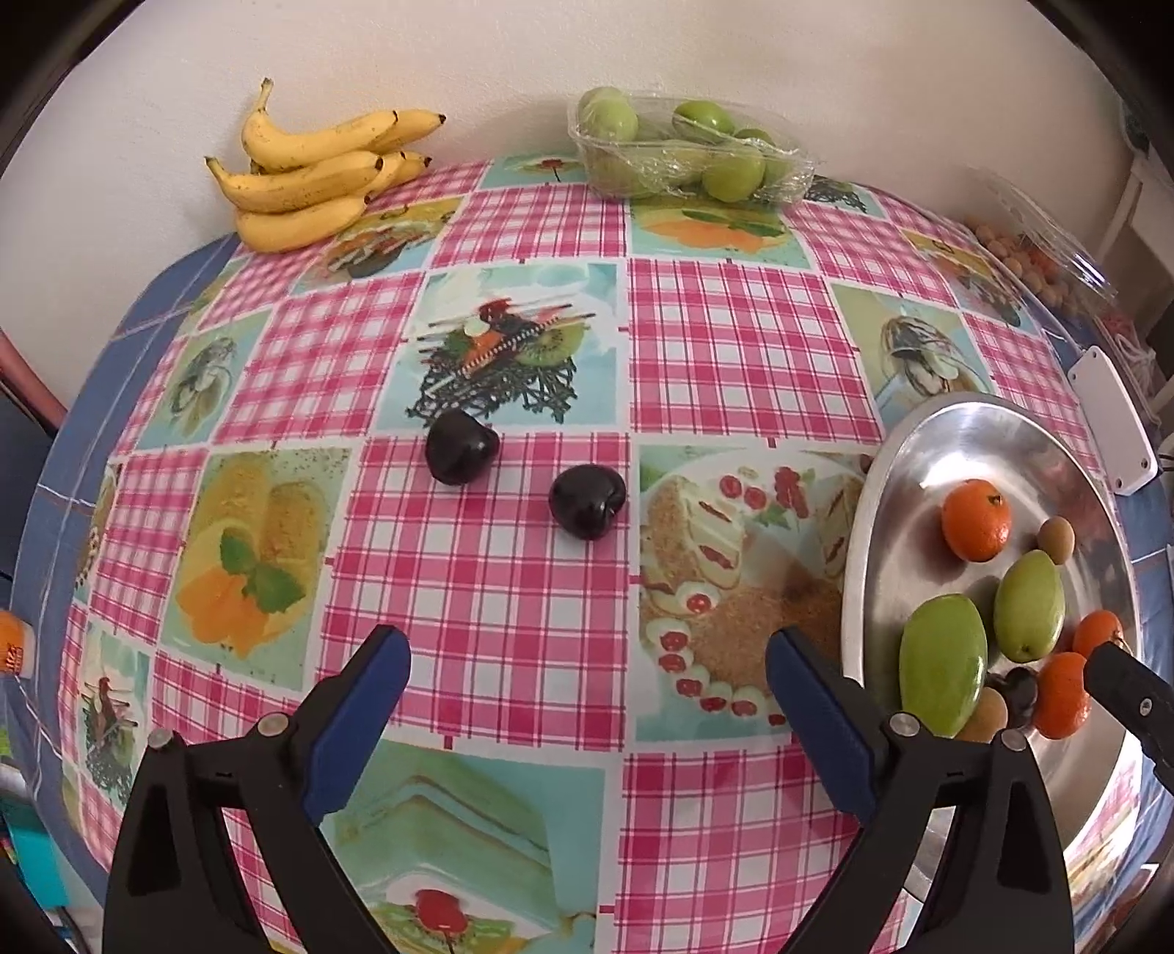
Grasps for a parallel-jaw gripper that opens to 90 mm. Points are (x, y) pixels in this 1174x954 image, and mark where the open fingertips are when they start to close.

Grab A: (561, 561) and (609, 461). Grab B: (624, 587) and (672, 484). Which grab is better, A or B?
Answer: A

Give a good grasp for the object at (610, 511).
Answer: [[523, 516], [656, 498]]

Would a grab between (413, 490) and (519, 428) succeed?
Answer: Yes

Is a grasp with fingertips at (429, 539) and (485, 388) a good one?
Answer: Yes

